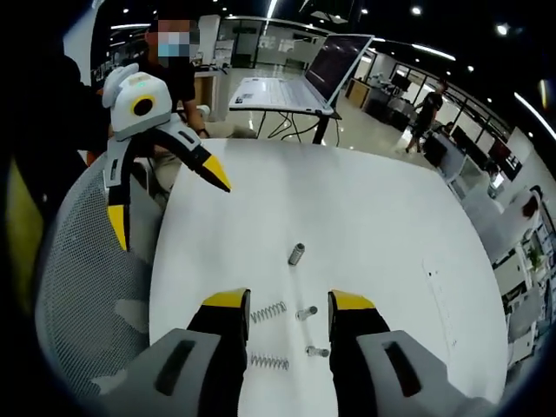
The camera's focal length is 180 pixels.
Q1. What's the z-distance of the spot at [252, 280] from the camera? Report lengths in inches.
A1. Around 10.7 inches

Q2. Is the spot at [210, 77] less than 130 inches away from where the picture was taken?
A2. Yes

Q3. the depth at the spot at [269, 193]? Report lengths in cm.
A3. Around 39.8 centimetres

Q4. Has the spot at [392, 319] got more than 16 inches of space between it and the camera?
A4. No

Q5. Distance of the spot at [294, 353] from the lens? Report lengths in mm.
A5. Around 208 millimetres

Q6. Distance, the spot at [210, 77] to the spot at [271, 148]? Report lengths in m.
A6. Around 1.707 metres

